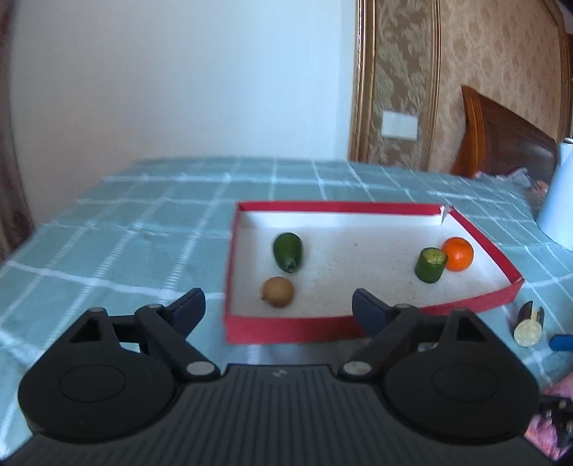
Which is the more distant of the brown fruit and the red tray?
the brown fruit
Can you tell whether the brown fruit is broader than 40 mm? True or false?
false
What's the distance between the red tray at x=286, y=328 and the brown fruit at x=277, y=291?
around 39 mm
